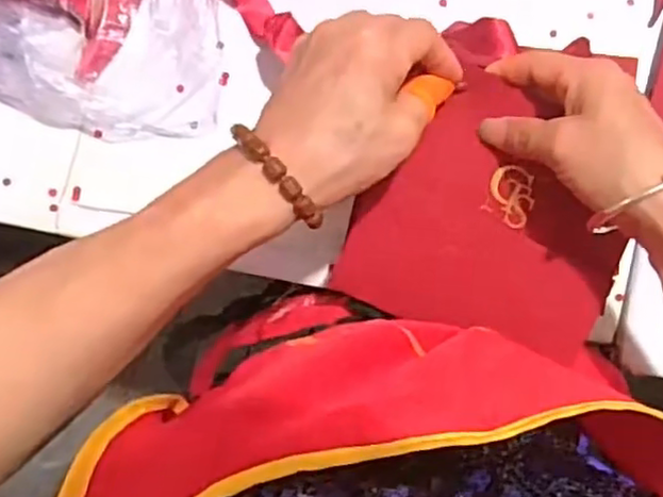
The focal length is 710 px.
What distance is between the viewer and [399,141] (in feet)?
0.987

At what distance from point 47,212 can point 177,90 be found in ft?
0.350

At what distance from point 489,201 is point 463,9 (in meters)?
0.152

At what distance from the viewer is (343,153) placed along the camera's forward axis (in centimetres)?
29.6

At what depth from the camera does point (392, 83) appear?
29.6 cm

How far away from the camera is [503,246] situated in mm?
358

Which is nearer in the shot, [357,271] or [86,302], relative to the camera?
[86,302]

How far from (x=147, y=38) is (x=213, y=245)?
0.733ft

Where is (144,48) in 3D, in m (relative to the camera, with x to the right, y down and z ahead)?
(-0.111, -0.125, 0.467)

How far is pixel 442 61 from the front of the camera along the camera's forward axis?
33.2cm

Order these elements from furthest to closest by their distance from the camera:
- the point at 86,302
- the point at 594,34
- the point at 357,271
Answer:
the point at 594,34 > the point at 357,271 > the point at 86,302

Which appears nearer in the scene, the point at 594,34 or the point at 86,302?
the point at 86,302

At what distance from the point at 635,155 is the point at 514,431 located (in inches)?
6.02

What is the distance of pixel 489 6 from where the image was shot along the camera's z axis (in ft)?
1.432

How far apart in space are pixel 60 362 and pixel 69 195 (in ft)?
0.688

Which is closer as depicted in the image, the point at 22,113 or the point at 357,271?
the point at 357,271

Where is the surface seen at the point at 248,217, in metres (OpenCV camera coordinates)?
(-0.031, -0.013, 0.299)

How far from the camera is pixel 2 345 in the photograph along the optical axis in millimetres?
285

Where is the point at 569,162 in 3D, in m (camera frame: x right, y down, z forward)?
(0.107, -0.039, 0.301)

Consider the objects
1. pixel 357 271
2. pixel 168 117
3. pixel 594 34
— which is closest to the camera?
pixel 357 271

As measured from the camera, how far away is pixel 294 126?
301mm

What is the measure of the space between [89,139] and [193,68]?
0.077m

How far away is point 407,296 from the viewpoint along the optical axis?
0.367 metres
